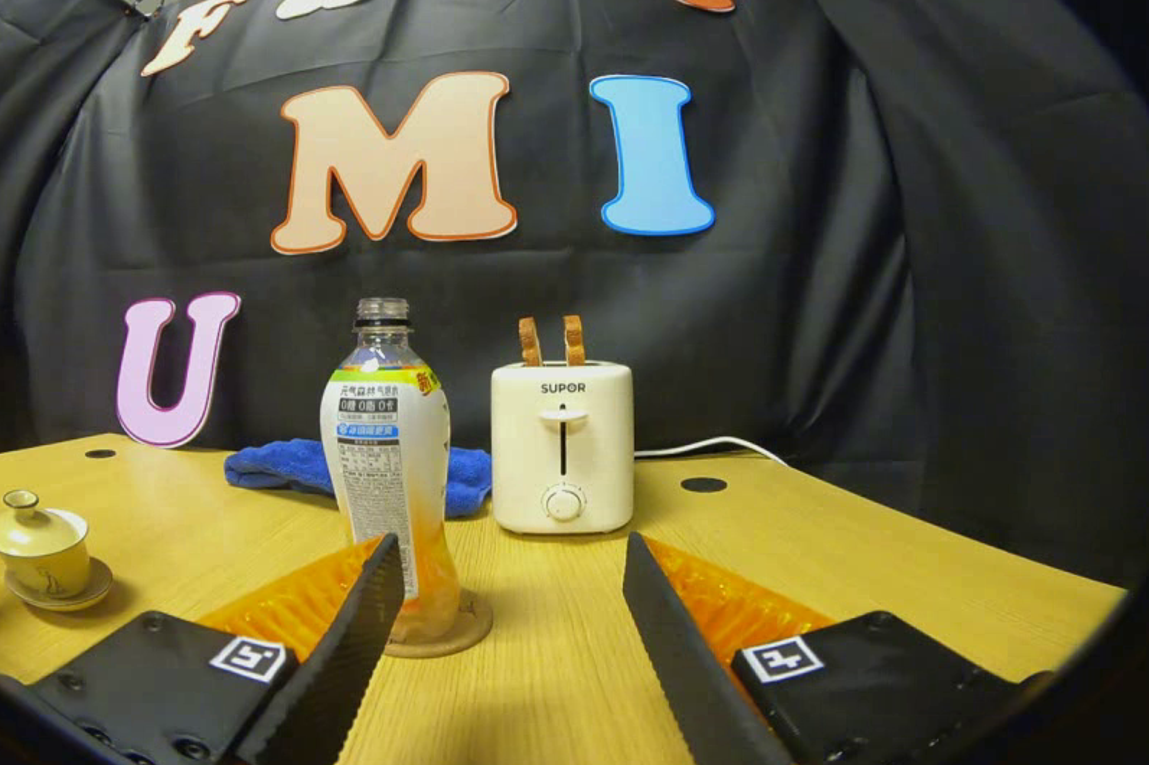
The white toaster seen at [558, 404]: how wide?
126 mm
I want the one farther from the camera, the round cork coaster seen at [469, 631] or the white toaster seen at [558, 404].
the white toaster
